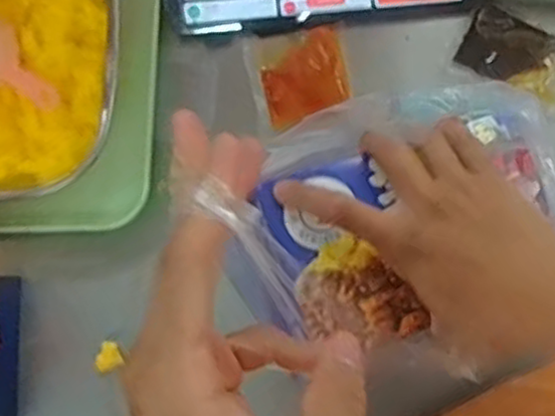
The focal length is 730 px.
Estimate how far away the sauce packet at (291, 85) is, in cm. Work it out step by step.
Endpoints: (252, 89), (347, 65)
True span: about 7.9 cm
Span in the image = sqrt((347 - 252)^2 + (89 - 65)^2) = 98 px
Depth = focal length * true span / span in the image = 730 * 7.9 / 98 = 58.8 cm
